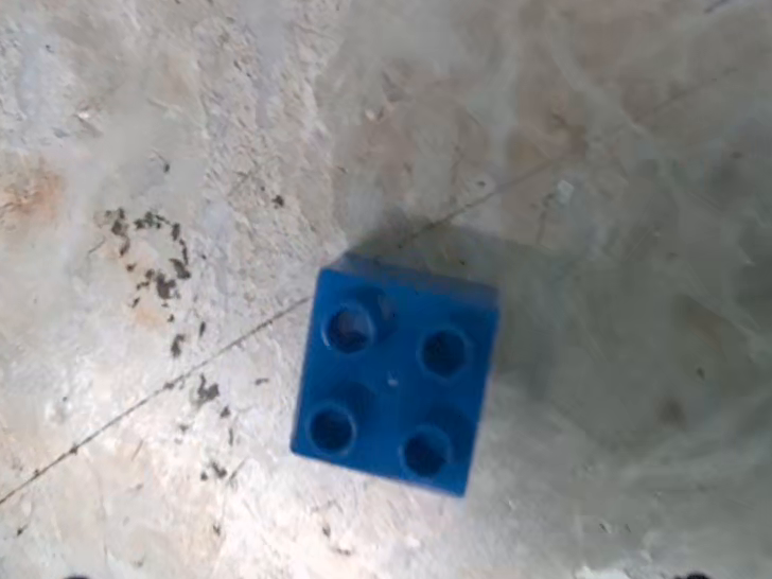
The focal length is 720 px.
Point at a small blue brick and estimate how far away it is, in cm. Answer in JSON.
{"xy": [400, 339], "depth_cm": 12.0}
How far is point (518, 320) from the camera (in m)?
0.138
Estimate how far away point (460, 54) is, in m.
0.137
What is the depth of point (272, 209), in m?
0.144
